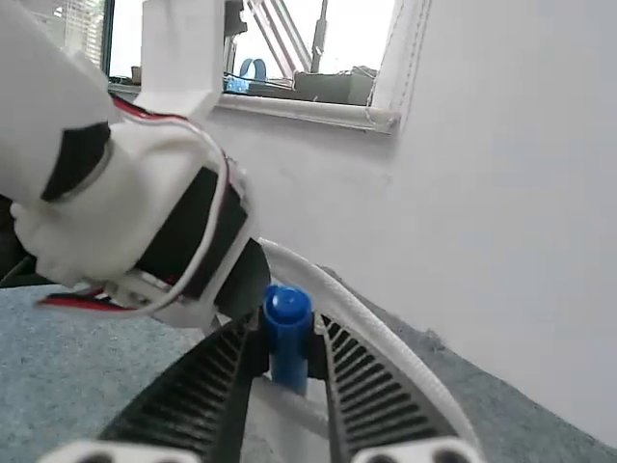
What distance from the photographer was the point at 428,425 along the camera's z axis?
0.268 feet

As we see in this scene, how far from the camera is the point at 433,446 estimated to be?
0.073 m

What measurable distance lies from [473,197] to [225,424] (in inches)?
20.43

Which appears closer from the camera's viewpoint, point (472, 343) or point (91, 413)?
point (91, 413)

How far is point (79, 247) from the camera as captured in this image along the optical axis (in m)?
0.110

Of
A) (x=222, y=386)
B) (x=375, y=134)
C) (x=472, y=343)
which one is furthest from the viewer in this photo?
(x=375, y=134)

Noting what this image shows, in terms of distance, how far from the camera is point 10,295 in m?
0.505

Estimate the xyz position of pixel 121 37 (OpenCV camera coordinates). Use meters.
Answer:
(-1.073, -1.065, 2.383)

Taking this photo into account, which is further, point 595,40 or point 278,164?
point 278,164

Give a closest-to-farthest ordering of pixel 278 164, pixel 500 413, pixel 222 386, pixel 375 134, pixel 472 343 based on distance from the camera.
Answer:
1. pixel 222 386
2. pixel 500 413
3. pixel 472 343
4. pixel 375 134
5. pixel 278 164

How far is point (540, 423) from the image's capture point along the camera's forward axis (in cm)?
42.5

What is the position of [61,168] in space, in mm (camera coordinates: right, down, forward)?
(-57, -14, 97)

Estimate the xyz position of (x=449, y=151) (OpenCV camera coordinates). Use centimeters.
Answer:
(17.5, -10.7, 58.1)

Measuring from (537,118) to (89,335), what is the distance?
0.540m

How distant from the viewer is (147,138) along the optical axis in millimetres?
113

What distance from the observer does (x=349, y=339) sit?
0.109m

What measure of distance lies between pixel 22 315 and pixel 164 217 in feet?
1.521

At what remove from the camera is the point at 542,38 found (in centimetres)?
48.6

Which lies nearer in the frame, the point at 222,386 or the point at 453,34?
the point at 222,386

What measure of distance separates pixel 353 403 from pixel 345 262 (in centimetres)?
65.7

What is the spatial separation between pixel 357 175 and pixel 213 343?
643 millimetres

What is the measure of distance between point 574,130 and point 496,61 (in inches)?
5.32

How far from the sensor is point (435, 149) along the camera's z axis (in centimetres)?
60.0
